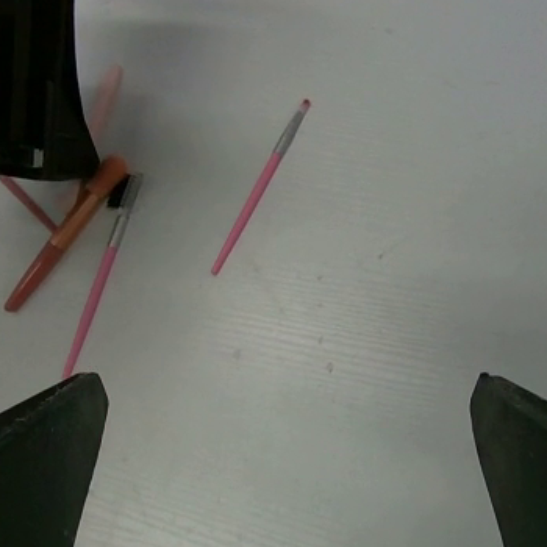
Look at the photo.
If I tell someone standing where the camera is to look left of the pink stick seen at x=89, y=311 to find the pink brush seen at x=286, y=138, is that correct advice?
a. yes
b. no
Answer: b. no
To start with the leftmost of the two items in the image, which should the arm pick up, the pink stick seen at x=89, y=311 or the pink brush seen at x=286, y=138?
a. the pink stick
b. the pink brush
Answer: a. the pink stick
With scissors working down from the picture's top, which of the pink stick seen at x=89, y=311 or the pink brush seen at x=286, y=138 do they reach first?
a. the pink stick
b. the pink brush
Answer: b. the pink brush
